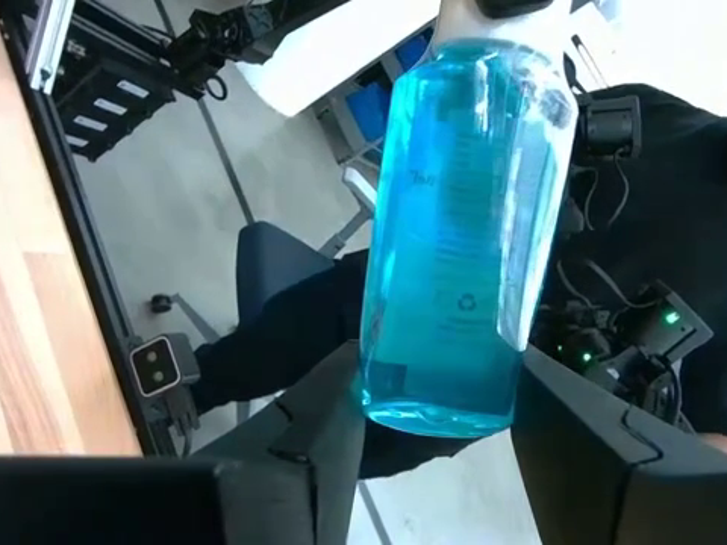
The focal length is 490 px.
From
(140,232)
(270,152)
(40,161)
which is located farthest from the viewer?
(270,152)

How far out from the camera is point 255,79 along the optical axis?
3.129 meters

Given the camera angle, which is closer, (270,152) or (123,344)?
(123,344)

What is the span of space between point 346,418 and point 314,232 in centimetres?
291.1

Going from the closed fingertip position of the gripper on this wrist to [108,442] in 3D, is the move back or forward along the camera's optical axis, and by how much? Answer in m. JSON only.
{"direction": "forward", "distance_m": 0.292}

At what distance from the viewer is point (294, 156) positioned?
3258mm

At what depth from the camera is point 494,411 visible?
93 mm

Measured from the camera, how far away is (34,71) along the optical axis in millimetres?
512

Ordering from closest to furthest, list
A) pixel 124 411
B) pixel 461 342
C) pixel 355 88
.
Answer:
pixel 461 342 < pixel 124 411 < pixel 355 88

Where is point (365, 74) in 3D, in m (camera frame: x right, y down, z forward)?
(0.021, -1.481, 3.686)

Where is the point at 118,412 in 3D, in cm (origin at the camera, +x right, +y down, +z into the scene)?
(-20.6, 11.9, 42.1)

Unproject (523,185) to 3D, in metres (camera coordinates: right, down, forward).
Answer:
(0.029, -0.016, 0.088)

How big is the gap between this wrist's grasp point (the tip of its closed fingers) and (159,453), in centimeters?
39.7

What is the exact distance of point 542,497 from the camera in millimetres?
81

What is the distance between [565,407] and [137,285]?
5.700ft

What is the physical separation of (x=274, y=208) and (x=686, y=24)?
2.570m

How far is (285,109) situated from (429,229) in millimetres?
3474

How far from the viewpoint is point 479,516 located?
299.9cm

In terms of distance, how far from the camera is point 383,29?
3085mm

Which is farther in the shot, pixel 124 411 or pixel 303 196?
pixel 303 196

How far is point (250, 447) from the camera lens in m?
0.061

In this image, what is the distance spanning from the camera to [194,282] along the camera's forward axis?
187.4 centimetres

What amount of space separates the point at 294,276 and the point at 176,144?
118.0 centimetres

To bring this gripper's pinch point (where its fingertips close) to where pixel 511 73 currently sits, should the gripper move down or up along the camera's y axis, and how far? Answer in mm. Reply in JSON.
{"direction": "up", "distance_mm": 56}

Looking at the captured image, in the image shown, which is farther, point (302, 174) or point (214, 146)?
point (302, 174)

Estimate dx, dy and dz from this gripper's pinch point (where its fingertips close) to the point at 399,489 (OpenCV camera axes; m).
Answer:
(0.159, 1.037, 2.250)

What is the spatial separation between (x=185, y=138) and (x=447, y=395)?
2.444 meters
